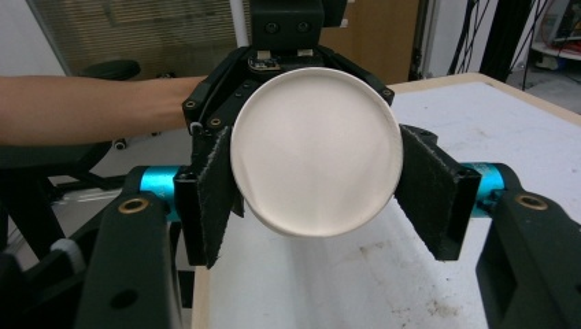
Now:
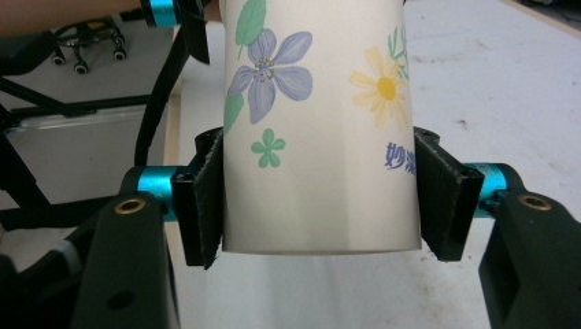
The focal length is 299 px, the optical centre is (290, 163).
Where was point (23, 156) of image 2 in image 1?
[62, 229]
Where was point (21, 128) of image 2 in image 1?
[63, 201]
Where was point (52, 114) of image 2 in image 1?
[91, 188]
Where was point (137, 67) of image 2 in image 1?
[169, 142]
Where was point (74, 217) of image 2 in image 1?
hidden
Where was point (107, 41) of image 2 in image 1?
hidden
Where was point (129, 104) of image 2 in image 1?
hidden
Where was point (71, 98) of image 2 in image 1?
[109, 172]
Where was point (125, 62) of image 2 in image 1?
[158, 138]
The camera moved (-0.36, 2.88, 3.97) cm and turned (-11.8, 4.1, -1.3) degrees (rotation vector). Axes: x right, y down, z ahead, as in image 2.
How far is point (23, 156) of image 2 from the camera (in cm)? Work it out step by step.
Match in image 1: (62, 229)
Lens distortion: small
Corrected for the turn = (62, 229) rotated by (11.8, -4.1, 1.3) degrees = (31, 163)
Parallax in x = 31 - 23 = 8 px, too small to triangulate
Depth: about 133.8 cm
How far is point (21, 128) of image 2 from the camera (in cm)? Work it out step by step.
Match in image 1: (63, 201)
Lens distortion: small
Corrected for the turn = (63, 201) rotated by (11.8, -4.1, 1.3) degrees = (28, 134)
Parallax in x = 28 - 21 = 7 px, too small to triangulate
Depth: about 148.3 cm
